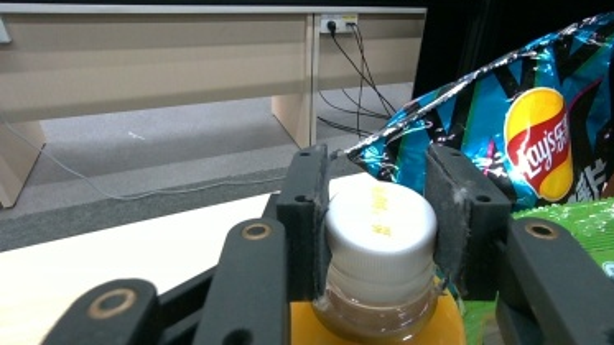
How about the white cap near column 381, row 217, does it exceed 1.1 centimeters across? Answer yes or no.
Yes
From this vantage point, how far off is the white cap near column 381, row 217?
8.8 centimeters
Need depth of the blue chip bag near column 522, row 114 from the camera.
17.7 centimeters
